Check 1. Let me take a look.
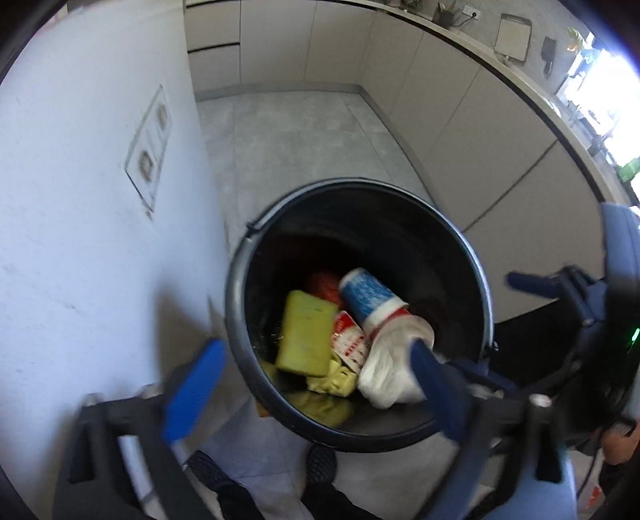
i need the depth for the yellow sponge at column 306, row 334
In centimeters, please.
Approximately 29.4 cm.
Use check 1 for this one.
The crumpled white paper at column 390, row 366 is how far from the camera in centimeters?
It's about 24.6 cm away.
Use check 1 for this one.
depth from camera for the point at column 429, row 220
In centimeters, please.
The depth is 22.8 cm.
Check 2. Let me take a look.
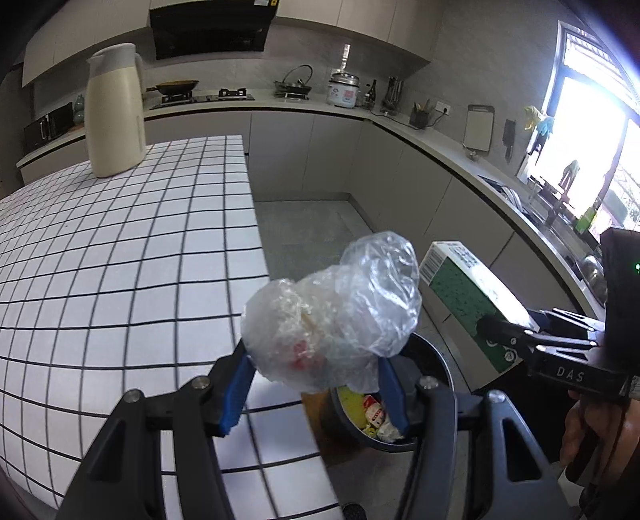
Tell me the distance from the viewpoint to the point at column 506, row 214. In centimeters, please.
76.3 cm, roughly.
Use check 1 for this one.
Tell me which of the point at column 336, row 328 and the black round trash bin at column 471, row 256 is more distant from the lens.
The point at column 336, row 328 is the farther one.
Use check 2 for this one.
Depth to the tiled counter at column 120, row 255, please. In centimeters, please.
Maybe 20.1 cm.
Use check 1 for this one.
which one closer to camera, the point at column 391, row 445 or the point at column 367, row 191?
The point at column 391, row 445 is nearer.
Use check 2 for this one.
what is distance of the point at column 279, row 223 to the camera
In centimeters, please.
171.8 cm, roughly.
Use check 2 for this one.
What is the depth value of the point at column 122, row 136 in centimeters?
Somewhere near 28.5 cm.
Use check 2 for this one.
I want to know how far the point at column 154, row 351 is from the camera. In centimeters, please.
Maybe 14.8 cm.
